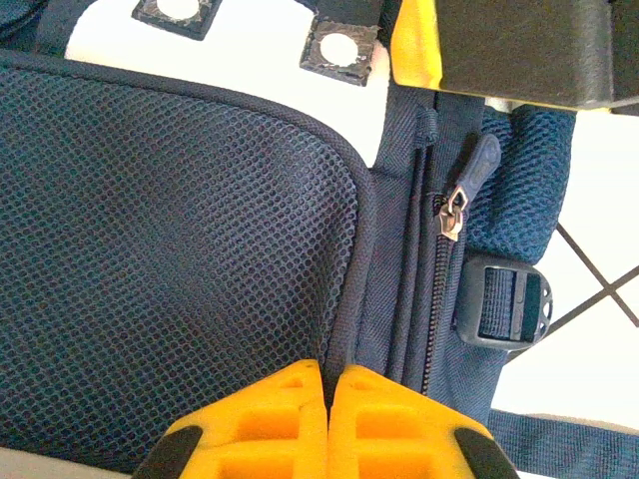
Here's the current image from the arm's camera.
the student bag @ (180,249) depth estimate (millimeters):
117
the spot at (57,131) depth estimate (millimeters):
123
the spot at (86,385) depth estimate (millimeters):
105
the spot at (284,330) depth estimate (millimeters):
111
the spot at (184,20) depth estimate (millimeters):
137
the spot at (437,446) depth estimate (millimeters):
59
